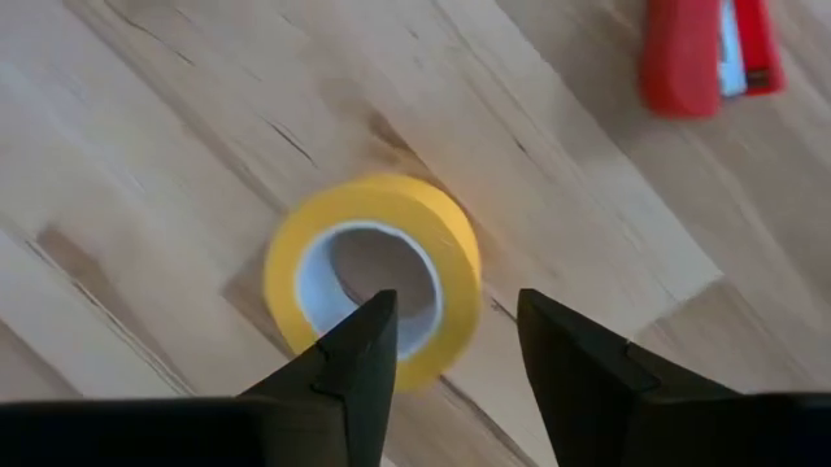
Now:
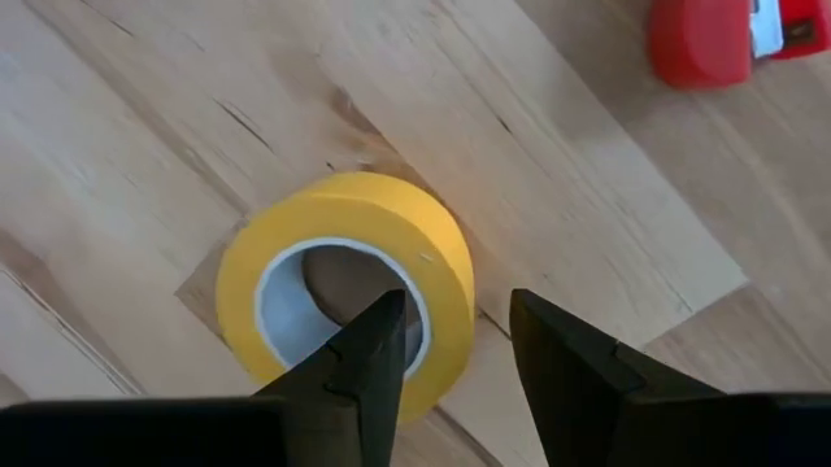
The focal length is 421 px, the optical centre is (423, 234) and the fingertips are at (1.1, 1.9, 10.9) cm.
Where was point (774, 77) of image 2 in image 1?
[741, 109]
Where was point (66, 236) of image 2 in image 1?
[121, 239]
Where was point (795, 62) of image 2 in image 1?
[759, 99]
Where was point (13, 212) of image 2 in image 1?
[73, 218]
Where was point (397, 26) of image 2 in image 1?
[429, 60]
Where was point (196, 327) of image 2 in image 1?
[237, 320]
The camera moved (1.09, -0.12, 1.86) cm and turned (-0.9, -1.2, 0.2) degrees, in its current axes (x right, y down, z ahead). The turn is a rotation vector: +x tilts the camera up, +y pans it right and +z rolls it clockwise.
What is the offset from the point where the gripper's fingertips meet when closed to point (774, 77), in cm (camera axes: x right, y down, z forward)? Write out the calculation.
Same point in image 1: (741, 109)
Lens distortion: small
Corrected for the turn = (741, 109) rotated by (0.9, 1.2, -0.2) degrees = (756, 99)
Shift in y = 99 − 77 = 22 px
Pixels from centre = 99 − 234 = -135 px
Depth = (focal length × move down − pixels from centre × move ahead) ÷ shift = (421 × (-0.12) − (-135) × 1.86) ÷ 22 = (-50.52 − (-251.1)) ÷ 22 = 200.58 ÷ 22 = 9.1 cm
Right of the camera ≈ 7.7 cm
Down from the camera ≈ -3.5 cm
Offset = (right, down, depth) − fingertips = (7.7, -3.5, 9.1) − (1.1, 1.9, 10.9) = (6.6, -5.4, -1.8) cm
Between the fingers? no
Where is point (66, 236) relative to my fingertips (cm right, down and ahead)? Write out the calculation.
Same point in image 1: (121, 239)
Lens distortion: small
Corrected for the turn = (121, 239) rotated by (0.9, 1.2, -0.2) degrees = (134, 233)
Shift in x = 134 − 66 = 68 px
Pixels from centre = 134 − 423 = -289 px
Depth = (focal length × move right − pixels from centre × move ahead) ÷ shift = (421 × 1.09 − (-289) × 1.86) ÷ 68 = (458.89 − (-537.54)) ÷ 68 = 996.43 ÷ 68 = 14.7 cm
Right of the camera ≈ -12.7 cm
Down from the camera ≈ 0.1 cm
Offset = (right, down, depth) − fingertips = (-12.7, 0.1, 14.7) − (1.1, 1.9, 10.9) = (-13.8, -1.8, 3.8) cm
Between the fingers? no
